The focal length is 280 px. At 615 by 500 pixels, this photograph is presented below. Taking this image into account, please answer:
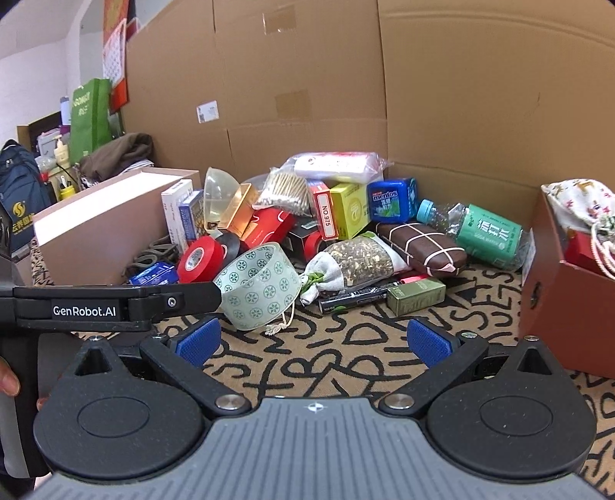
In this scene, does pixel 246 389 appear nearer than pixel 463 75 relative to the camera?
Yes

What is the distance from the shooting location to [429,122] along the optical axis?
339mm

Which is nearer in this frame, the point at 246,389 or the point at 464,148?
the point at 246,389

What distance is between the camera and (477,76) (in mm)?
267

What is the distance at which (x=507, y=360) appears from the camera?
6.7cm

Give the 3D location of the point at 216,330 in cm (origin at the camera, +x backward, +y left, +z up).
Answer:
(-11.9, 4.4, -3.6)

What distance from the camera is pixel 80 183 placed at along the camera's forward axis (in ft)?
2.124

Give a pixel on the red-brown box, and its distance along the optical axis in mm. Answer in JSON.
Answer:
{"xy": [557, 308], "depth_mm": 168}

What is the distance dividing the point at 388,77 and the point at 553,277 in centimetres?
32.3

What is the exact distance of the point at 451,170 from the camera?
1.154 ft

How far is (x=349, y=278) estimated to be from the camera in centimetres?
30.9

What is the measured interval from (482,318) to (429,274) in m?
0.078

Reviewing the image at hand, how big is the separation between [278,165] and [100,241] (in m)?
0.338

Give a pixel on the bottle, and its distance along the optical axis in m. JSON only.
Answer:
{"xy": [477, 231], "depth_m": 0.316}

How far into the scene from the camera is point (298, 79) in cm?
41.4

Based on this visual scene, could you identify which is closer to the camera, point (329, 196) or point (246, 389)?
point (246, 389)

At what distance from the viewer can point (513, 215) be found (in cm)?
32.1

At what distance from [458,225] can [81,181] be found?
96.3cm

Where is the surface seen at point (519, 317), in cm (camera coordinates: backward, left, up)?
(-25.4, -22.7, -7.5)
